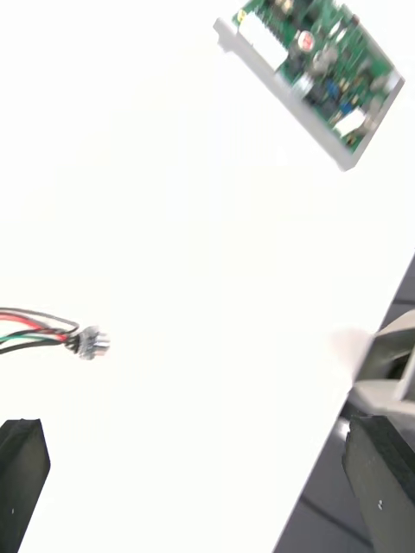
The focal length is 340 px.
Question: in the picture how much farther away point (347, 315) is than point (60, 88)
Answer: My estimate is 5 inches.

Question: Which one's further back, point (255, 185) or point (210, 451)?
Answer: Point (255, 185) is deeper.

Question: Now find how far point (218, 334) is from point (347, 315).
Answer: Looks like 9 inches.

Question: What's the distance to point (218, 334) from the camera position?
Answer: Its depth is about 17 inches.

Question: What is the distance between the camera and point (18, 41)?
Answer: Point (18, 41) sits about 15 inches away.

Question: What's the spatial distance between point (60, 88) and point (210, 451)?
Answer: Around 18 inches, point to point.

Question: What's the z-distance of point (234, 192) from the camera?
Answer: It's about 18 inches away.

